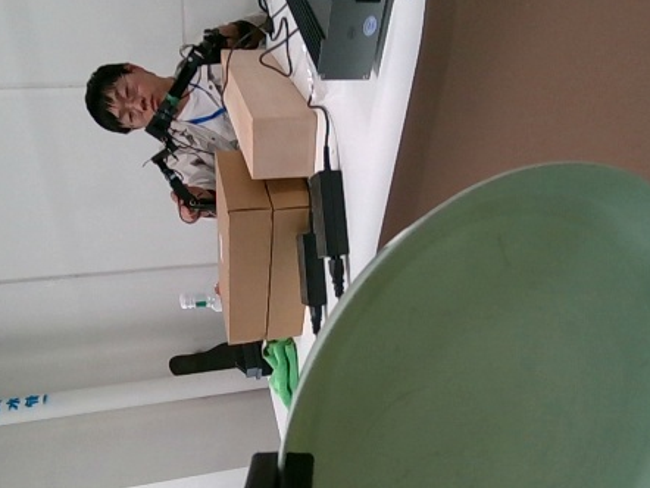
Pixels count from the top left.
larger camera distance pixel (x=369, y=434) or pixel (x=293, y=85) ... Pixel (x=293, y=85)
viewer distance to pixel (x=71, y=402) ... 2.234 metres
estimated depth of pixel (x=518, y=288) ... 0.177 metres
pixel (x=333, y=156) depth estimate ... 0.716 metres
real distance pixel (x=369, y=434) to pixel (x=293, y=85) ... 0.765 metres
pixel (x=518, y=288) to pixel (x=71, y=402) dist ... 2.403 metres
